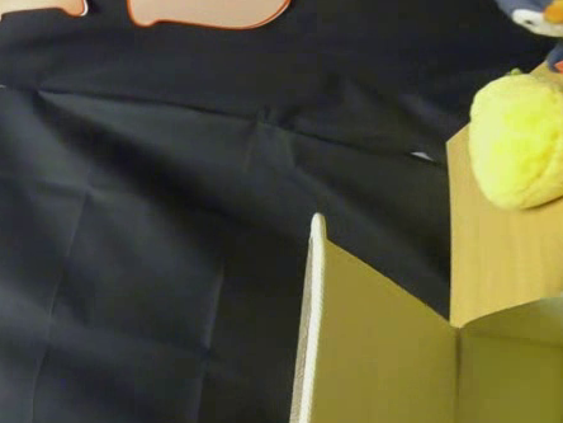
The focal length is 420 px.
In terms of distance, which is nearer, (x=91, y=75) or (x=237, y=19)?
(x=237, y=19)

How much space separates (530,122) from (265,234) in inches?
26.71

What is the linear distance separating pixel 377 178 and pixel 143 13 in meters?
0.668

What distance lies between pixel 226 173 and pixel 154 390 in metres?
0.579

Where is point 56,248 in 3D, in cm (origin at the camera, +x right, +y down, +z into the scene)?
(-51.9, 7.7, 86.1)

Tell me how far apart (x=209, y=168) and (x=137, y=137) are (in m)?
0.206

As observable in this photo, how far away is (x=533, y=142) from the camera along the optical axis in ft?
1.212

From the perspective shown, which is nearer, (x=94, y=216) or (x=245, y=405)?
(x=245, y=405)

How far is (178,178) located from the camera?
0.972 metres

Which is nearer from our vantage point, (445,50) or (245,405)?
(445,50)

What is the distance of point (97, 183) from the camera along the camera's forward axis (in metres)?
0.938

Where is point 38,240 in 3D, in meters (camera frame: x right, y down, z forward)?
(-0.570, 0.054, 0.862)

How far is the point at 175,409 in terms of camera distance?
75.3 centimetres

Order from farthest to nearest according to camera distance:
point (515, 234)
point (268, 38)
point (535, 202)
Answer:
1. point (268, 38)
2. point (515, 234)
3. point (535, 202)

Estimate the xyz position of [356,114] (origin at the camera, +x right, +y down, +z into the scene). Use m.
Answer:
(0.169, -0.258, 0.924)

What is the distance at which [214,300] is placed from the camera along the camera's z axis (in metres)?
0.868

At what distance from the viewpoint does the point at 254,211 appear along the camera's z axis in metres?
0.967

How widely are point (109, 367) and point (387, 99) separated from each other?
35.43 inches

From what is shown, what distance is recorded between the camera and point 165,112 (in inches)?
38.17

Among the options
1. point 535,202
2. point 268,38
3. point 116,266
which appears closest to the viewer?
point 535,202

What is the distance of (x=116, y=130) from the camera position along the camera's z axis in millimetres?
973

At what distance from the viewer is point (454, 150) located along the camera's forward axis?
69.9cm

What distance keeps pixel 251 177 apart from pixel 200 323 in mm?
397
